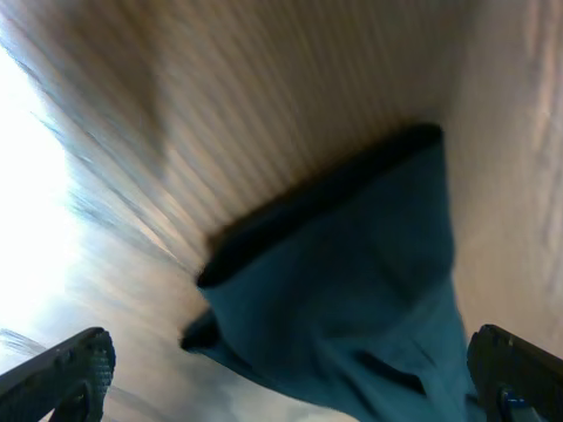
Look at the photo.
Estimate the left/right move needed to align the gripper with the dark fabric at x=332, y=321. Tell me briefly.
Probably 0.8 inches to the right.
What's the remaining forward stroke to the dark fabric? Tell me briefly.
That'd be 3.1 inches.
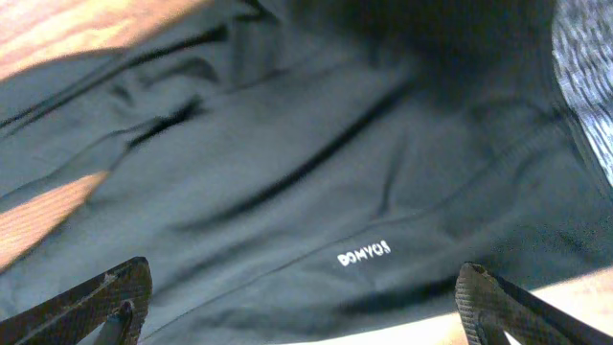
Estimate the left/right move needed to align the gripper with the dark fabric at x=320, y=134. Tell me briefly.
Probably 0.4 inches to the right.
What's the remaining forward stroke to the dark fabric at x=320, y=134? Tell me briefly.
That'd be 4.4 inches.
